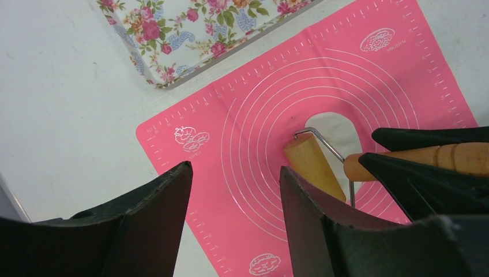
Does reaching the wooden rolling pin located at x=462, y=158 mean moving the hand left or right? I'm going with right.
Depth to the wooden rolling pin located at x=462, y=158, please. Around 17.3 centimeters.
